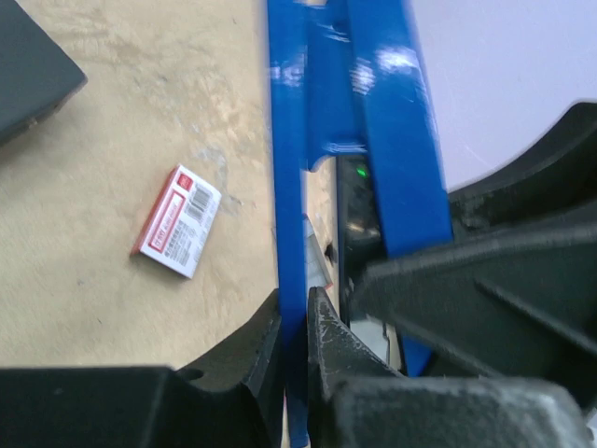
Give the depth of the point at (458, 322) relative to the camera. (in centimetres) 11.3 cm
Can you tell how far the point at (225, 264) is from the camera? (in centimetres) 29.6 cm
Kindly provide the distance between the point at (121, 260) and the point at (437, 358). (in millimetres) 191 mm
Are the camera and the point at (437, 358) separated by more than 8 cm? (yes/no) yes
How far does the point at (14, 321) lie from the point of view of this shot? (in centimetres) 19.6 cm
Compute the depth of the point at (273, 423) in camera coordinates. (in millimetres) 71 mm
